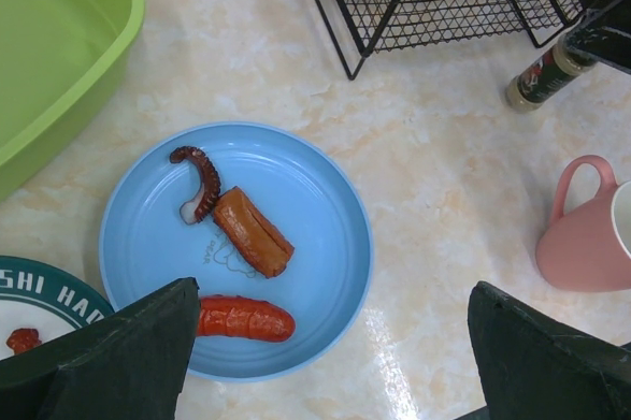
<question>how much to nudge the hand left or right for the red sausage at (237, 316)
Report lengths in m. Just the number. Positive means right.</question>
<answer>-0.06</answer>
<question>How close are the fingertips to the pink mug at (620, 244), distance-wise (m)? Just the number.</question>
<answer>0.29</answer>
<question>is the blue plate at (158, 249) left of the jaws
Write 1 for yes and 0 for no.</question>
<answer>1</answer>
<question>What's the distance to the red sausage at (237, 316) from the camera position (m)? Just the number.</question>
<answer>0.32</answer>
